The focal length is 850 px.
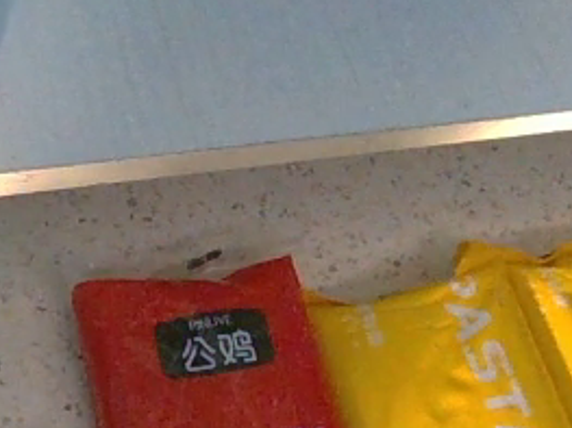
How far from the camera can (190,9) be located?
305 mm

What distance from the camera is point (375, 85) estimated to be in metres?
0.319

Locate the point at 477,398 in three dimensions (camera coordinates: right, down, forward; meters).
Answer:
(0.065, 0.064, 0.314)

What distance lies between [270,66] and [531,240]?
156 millimetres

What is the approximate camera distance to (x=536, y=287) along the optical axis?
349 millimetres

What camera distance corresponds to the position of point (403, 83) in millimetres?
323

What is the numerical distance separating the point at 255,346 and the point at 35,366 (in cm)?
7.8

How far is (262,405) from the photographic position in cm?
28.4

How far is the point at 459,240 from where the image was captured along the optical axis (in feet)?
1.253

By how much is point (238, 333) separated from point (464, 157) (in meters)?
0.162

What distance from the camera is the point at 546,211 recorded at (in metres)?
0.406

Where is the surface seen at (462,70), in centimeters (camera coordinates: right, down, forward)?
(6.5, -5.5, 33.7)

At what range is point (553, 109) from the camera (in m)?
0.344

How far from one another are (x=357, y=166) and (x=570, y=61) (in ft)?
0.306

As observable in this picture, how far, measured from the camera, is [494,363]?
322 millimetres

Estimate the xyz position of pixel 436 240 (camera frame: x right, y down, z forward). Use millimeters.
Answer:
(62, 11, 377)
